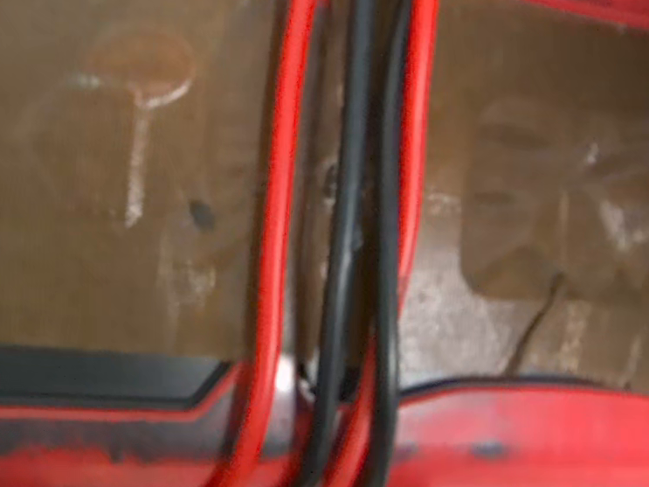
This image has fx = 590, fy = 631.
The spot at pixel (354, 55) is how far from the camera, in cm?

7.3

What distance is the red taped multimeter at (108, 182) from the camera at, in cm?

6.7

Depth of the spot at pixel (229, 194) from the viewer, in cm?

7.1

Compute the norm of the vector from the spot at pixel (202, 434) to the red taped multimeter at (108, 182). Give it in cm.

3.1

